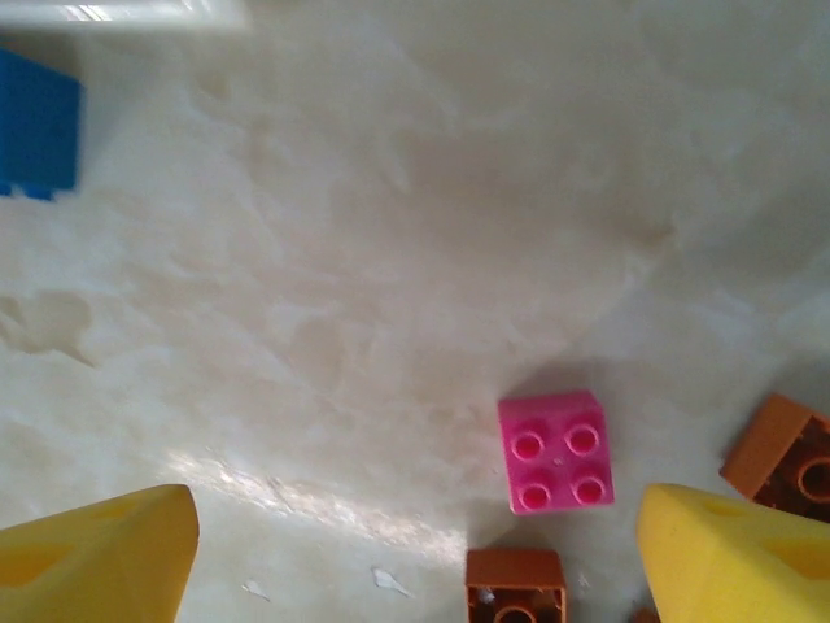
<question>which direction does the orange lego at column 514, row 584 need to be dragged to reach the blue lego at column 39, row 97, right or left?</question>
<answer>left</answer>
<question>Vertical direction only, in the image: which way is the orange lego at column 514, row 584 from the blue lego at column 39, row 97, up or down?</question>
<answer>down</answer>
